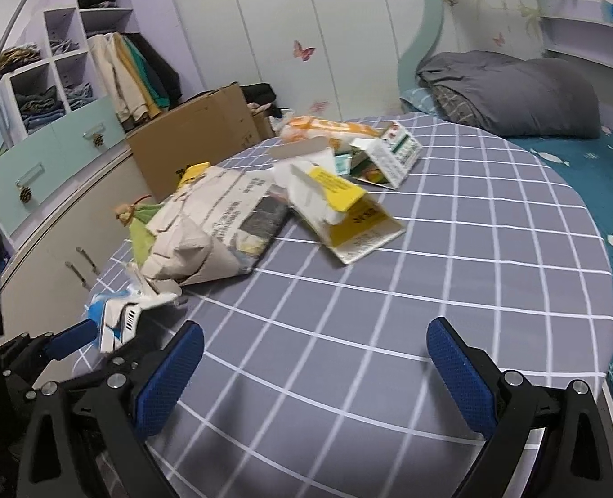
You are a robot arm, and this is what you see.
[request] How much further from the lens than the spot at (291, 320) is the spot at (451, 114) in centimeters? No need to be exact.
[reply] 73 cm.
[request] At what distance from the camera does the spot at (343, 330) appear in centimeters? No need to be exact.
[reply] That's 15 cm.
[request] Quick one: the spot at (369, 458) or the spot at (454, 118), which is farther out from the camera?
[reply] I think the spot at (454, 118).
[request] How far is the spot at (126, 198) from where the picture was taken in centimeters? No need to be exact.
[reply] Close to 93 cm.
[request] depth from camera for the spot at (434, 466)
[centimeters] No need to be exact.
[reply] Maybe 8 cm.
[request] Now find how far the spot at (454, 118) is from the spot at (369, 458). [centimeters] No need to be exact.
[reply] ~114 cm
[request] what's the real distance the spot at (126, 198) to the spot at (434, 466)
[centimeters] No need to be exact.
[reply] Approximately 118 cm.
